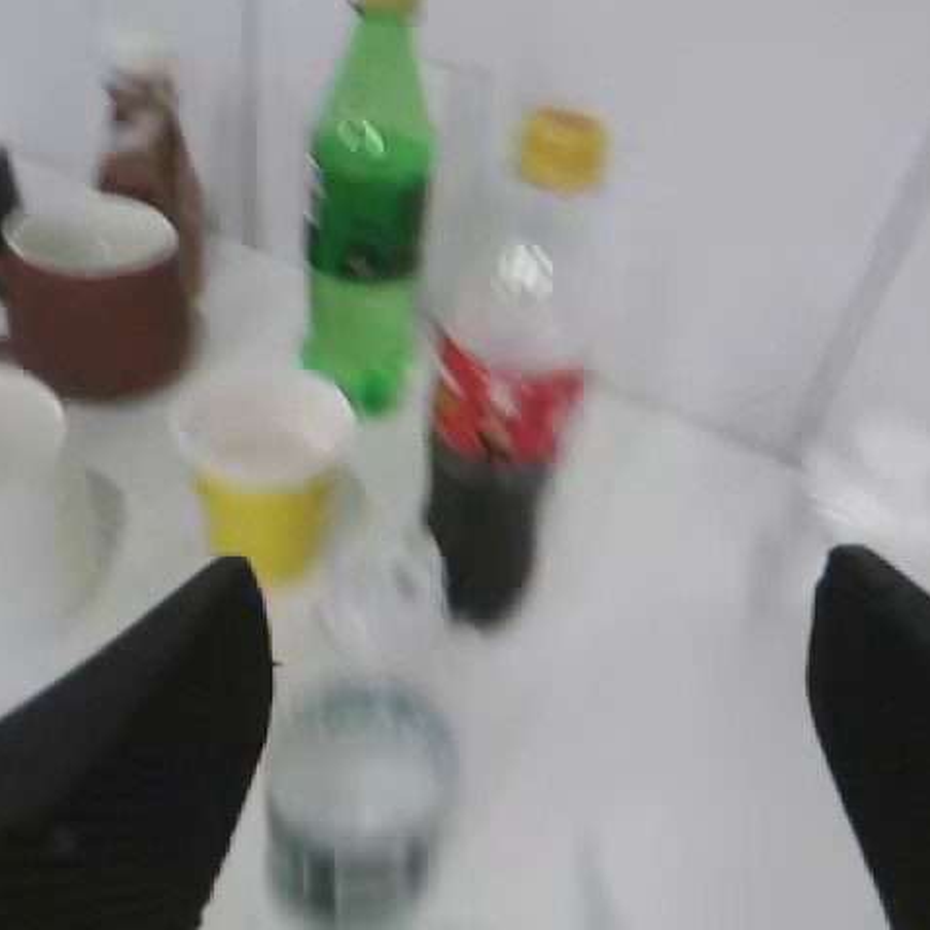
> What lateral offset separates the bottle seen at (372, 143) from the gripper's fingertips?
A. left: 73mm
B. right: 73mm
A.
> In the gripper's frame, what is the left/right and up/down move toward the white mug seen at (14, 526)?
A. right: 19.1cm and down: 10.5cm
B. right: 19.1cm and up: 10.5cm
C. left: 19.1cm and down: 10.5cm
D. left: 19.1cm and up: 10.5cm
C.
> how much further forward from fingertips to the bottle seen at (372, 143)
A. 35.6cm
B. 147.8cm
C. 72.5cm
A.
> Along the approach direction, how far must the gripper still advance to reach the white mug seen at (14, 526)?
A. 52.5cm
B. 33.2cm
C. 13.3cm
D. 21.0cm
D.
